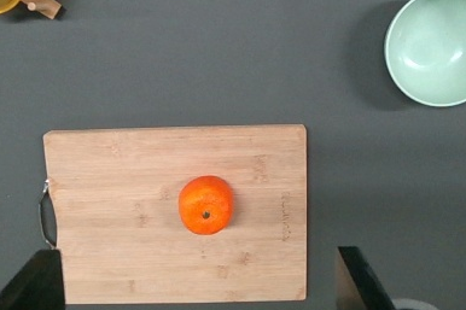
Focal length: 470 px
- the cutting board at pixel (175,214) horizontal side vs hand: left
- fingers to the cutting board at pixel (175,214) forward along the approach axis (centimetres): 42.9
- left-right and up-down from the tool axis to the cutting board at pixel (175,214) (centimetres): left: 6.1 / down: 12.1
